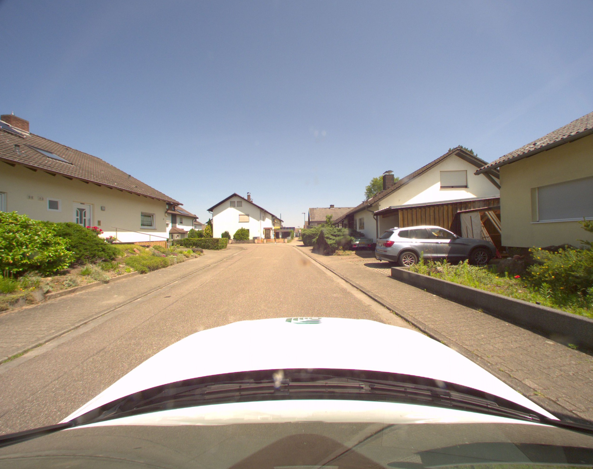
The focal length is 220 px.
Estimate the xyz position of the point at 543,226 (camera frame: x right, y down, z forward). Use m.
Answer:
(8.17, -0.23, 7.45)

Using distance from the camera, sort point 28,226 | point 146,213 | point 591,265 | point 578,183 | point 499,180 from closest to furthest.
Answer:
point 591,265 → point 28,226 → point 578,183 → point 499,180 → point 146,213

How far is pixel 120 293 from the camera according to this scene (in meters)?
6.22

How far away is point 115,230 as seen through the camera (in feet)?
42.5

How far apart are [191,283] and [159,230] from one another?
11.8m

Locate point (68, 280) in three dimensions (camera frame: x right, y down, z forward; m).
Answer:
(-6.73, 1.34, 6.42)

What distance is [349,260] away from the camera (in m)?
12.1

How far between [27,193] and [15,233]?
4992mm

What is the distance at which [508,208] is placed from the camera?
341 inches

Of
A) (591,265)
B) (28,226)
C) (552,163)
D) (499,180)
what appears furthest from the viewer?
(499,180)

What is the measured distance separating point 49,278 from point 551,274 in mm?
12451

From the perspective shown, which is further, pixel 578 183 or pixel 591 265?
pixel 578 183

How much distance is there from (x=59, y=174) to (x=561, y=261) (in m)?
16.0

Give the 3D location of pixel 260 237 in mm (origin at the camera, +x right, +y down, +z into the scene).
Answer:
(-7743, 897, 42605)

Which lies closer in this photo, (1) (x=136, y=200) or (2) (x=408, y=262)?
(2) (x=408, y=262)

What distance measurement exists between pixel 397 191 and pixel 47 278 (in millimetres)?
17159

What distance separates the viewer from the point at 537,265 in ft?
17.3

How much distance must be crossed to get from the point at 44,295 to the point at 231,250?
17.4m

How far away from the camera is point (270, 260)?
13.5 meters

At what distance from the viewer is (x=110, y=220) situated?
12645 millimetres

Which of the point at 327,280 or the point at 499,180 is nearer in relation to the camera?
the point at 327,280

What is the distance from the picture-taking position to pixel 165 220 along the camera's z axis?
1756cm

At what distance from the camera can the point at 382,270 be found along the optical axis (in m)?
8.76
